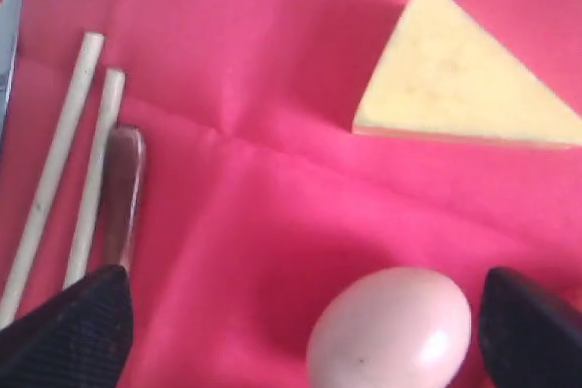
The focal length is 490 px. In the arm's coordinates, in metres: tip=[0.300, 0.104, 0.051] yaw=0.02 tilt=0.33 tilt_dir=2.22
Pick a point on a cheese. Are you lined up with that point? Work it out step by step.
Cheese: at (466, 80)
Spot straight below the gripper: (339, 241)
Gap right in the image ≈ 0.039 m
Gap up in the image ≈ 0.056 m
Image right, in the arm's axes = (cos(yaw), sin(yaw)) = (cos(0.02), sin(0.02)) = (1.000, 0.020)
Image up, in the arm's axes = (-sin(yaw), cos(yaw)) = (-0.020, 1.000)
Move = gap right × image right + gap up × image up = 0.039 × (1.000, 0.020) + 0.056 × (-0.020, 1.000) = (0.038, 0.057) m
Target = tip + move = (0.300, 0.104) + (0.038, 0.057) = (0.338, 0.161) m
Length of the move = √(0.038² + 0.057²) = 0.069 m
Lined up (within 0.02 m)? 0.069 ≥ 0.02, so no
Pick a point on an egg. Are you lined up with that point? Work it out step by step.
Egg: at (389, 339)
Spot straight below the gripper: (339, 241)
Gap right in the image ≈ 0.020 m
Gap up in the image ≈ -0.018 m
Image right, in the arm's axes = (cos(yaw), sin(yaw)) = (cos(0.02), sin(0.02)) = (1.000, 0.020)
Image up, in the arm's axes = (-sin(yaw), cos(yaw)) = (-0.020, 1.000)
Move = gap right × image right + gap up × image up = 0.020 × (1.000, 0.020) + (-0.018) × (-0.020, 1.000) = (0.020, -0.018) m
Target = tip + move = (0.300, 0.104) + (0.020, -0.018) = (0.320, 0.086) m
Length of the move = √(0.020² + (-0.018)²) = 0.027 m
Lined up (within 0.02 m)? 0.027 ≥ 0.02, so no
